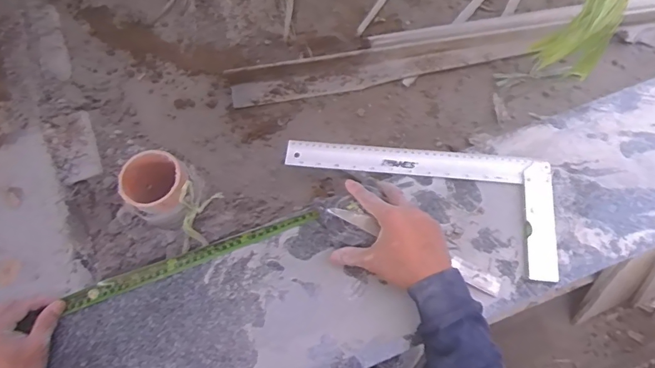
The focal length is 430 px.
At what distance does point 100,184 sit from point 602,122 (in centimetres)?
75.1

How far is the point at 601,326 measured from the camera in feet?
5.514

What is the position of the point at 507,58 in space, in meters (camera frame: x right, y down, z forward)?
(0.324, -0.225, 0.780)

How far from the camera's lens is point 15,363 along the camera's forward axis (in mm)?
476

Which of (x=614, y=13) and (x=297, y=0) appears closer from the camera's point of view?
(x=614, y=13)

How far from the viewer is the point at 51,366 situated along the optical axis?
0.526 m

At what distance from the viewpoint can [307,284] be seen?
1.805 ft

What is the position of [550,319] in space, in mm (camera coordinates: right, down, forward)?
(888, 541, 1725)

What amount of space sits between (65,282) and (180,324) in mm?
194

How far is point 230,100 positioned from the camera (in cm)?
76.9

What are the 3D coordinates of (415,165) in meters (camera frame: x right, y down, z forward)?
(0.120, -0.025, 0.595)

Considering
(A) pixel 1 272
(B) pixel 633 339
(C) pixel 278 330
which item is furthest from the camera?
(B) pixel 633 339

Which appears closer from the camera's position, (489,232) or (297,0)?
(489,232)

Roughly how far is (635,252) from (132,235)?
685 mm

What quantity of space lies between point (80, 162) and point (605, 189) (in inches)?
29.97

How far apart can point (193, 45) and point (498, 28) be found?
55.8 cm

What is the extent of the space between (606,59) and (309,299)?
0.680 m

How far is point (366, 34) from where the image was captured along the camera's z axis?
0.772 metres

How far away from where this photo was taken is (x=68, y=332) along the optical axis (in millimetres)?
542

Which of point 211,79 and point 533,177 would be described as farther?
point 211,79

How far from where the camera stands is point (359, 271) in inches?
21.59

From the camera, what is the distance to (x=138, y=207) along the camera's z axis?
1.922 ft

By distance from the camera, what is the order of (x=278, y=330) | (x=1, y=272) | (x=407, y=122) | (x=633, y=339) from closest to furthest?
(x=278, y=330), (x=1, y=272), (x=407, y=122), (x=633, y=339)
